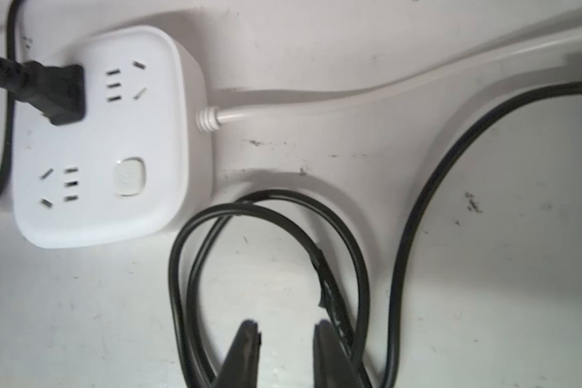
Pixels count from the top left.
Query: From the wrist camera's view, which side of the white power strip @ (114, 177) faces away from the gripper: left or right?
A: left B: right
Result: A
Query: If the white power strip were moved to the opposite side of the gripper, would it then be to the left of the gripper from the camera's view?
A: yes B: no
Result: B
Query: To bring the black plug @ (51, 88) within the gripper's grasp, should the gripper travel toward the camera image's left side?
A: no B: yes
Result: B
